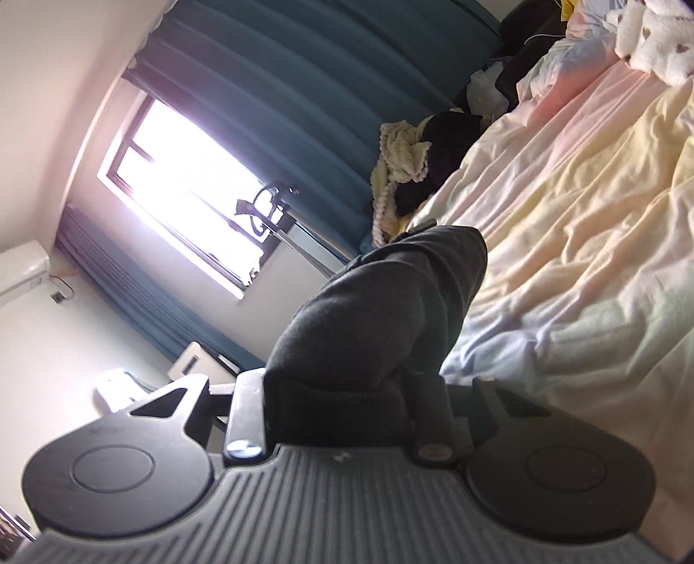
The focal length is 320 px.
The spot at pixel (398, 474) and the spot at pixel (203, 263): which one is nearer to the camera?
the spot at pixel (398, 474)
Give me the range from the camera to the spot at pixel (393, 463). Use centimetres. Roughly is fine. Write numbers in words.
five centimetres
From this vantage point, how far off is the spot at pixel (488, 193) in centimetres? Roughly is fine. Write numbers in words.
forty-seven centimetres
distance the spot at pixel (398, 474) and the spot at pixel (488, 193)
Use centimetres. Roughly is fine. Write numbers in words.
fifty-one centimetres
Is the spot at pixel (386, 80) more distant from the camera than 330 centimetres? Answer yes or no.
no
